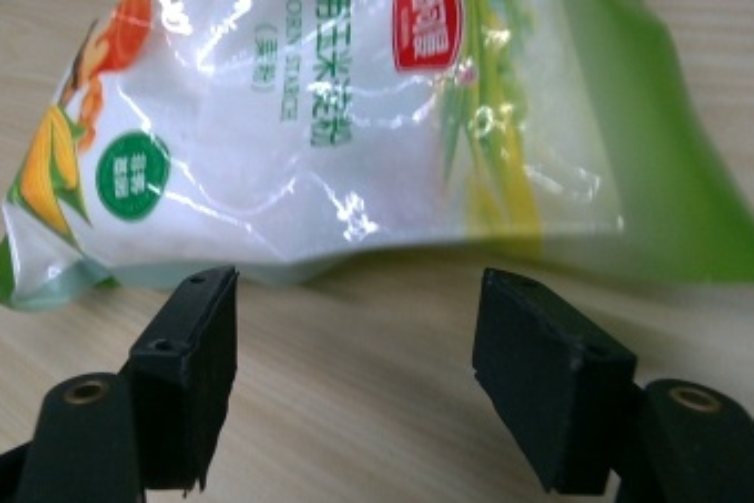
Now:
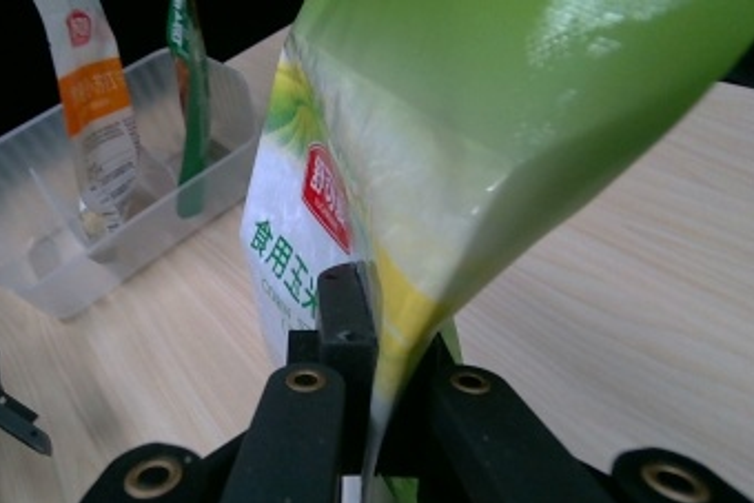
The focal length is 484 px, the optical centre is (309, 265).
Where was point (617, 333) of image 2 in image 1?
out of view
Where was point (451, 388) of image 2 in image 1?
on the gripper
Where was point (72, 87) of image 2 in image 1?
out of view
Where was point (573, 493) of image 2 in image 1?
on the gripper
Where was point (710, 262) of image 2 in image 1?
out of view
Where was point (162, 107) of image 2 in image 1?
out of view
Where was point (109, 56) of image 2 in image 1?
out of view
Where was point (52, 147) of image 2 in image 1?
out of view
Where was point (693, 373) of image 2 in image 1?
out of view
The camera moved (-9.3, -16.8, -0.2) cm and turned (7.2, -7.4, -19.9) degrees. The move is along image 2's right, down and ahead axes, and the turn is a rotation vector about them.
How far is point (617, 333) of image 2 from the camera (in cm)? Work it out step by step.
Match in image 1: out of view, so can't triangulate
Estimated depth ≈ 26.9 cm
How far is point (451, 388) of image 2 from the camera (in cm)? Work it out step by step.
Match in image 1: it moves with the camera, so can't triangulate
Estimated depth ≈ 7.0 cm
